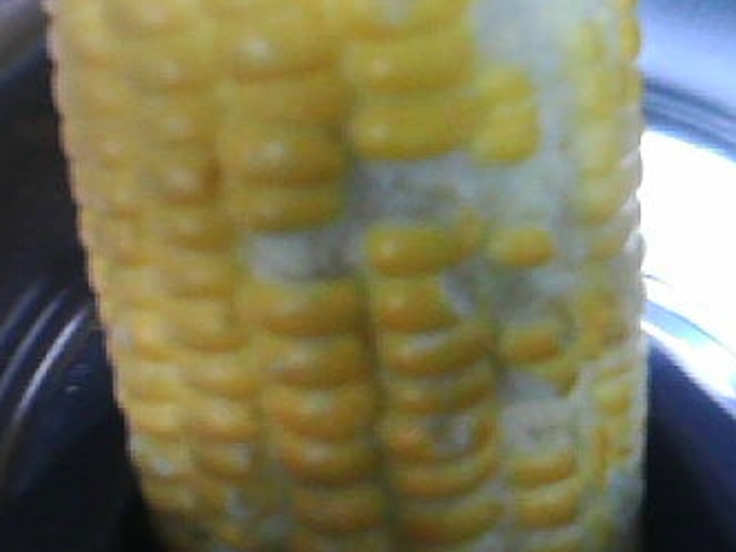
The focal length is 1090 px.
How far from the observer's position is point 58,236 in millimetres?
162

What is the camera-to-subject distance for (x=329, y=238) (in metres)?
0.074

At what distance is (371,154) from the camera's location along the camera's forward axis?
0.076 m

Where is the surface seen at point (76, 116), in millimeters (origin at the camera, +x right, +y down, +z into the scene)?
(-19, -11, 73)

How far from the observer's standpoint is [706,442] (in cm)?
9.4

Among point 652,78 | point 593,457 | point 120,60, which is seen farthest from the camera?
point 652,78

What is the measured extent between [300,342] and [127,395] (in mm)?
23

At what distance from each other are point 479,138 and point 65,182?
0.096m

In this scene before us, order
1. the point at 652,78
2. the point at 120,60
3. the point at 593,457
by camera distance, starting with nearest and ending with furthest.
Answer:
1. the point at 120,60
2. the point at 593,457
3. the point at 652,78

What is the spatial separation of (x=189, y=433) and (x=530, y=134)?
34 millimetres

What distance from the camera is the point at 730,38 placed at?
0.546 feet

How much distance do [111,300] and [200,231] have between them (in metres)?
0.018

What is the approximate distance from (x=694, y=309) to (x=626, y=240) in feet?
0.338

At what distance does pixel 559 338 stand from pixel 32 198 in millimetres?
93

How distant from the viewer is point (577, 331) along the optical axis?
86 mm

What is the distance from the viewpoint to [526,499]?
0.083 meters

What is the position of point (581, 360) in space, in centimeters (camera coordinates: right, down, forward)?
(1.7, 0.7, 8.8)

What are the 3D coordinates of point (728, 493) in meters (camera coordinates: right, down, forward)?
(0.028, 0.017, 0.086)

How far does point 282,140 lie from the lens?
0.248 ft

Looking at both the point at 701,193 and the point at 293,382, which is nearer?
the point at 293,382

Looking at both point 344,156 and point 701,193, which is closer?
point 344,156

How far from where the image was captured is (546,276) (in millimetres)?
82

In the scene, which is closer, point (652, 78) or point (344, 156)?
point (344, 156)
